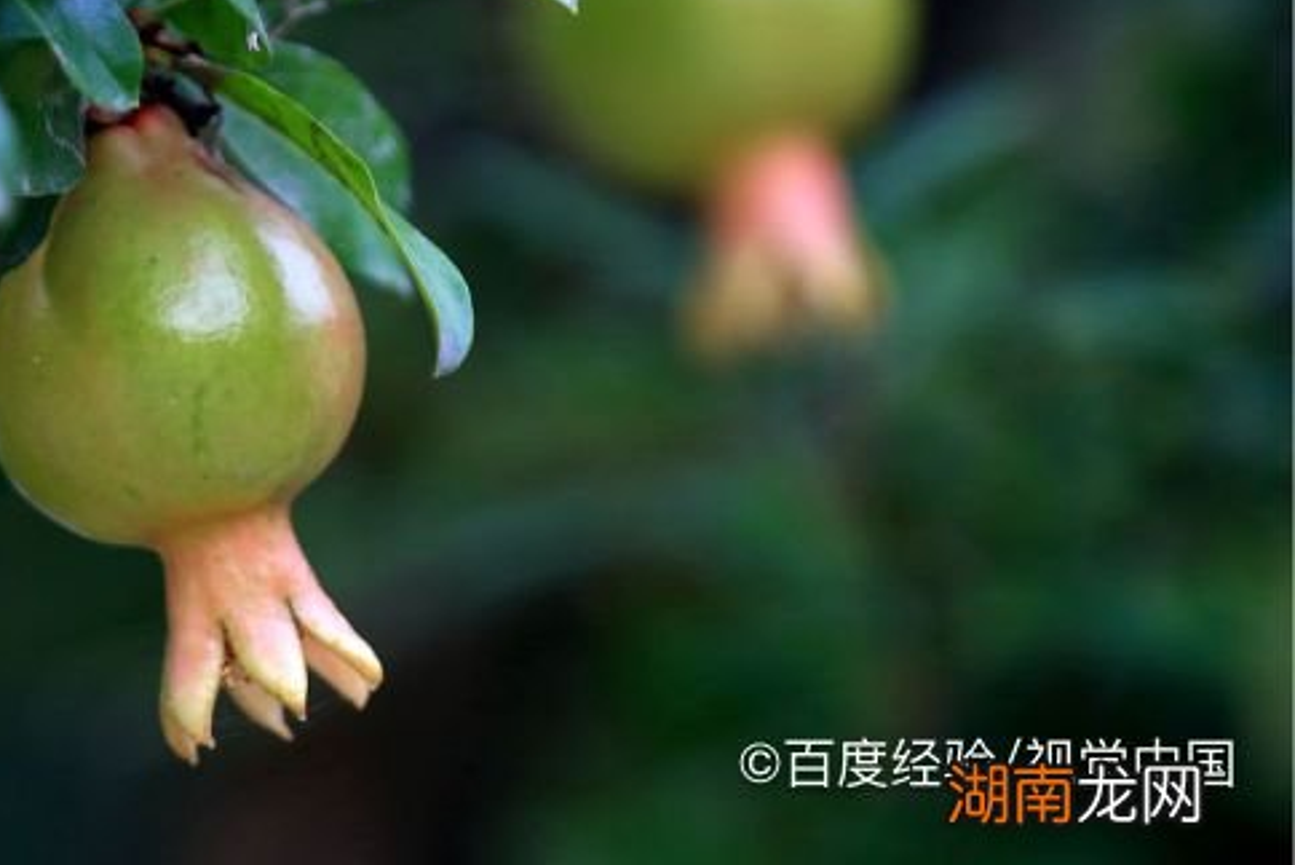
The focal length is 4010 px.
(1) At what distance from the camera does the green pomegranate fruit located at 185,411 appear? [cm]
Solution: 44.1
